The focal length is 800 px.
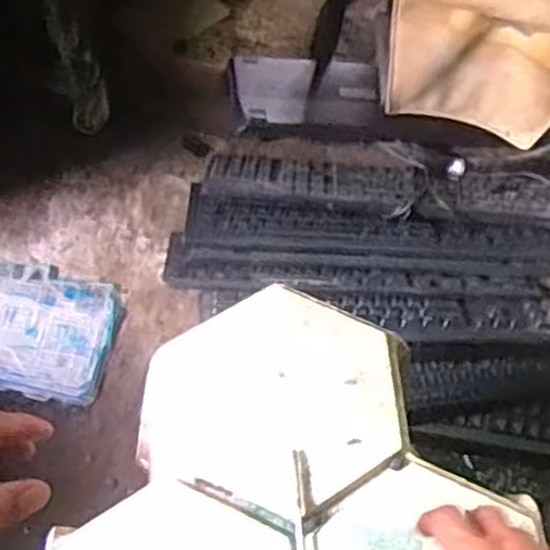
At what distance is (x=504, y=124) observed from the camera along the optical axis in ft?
3.276

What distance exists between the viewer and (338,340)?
0.681 meters

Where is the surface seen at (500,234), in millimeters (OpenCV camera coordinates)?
(262, -45, 928)

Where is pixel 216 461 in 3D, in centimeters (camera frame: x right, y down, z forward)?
(-4.7, 15.0, 62.8)

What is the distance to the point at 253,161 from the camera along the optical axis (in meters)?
0.999

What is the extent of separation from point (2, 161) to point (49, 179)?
58 mm

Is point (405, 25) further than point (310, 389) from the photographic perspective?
Yes

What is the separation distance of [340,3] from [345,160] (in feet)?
0.625

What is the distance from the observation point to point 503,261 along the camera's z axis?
91.9 cm

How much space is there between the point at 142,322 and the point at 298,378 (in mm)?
323

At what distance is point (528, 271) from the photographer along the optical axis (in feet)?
3.026

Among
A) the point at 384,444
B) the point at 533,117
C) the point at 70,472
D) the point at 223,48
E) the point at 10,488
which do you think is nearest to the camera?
the point at 10,488

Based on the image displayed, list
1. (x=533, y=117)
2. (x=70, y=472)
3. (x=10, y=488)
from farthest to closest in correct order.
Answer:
1. (x=533, y=117)
2. (x=70, y=472)
3. (x=10, y=488)

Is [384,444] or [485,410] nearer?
[384,444]

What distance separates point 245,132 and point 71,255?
0.263 m

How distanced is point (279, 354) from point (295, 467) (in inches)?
3.86

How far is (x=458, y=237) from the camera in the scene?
923mm

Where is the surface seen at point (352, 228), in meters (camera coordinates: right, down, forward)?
(0.090, -0.051, 0.925)

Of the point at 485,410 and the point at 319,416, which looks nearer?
the point at 319,416

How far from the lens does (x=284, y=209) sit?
0.927 meters

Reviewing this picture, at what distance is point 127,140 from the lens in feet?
3.383

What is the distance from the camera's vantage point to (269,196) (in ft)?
3.052

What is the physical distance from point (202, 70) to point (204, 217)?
9.61 inches
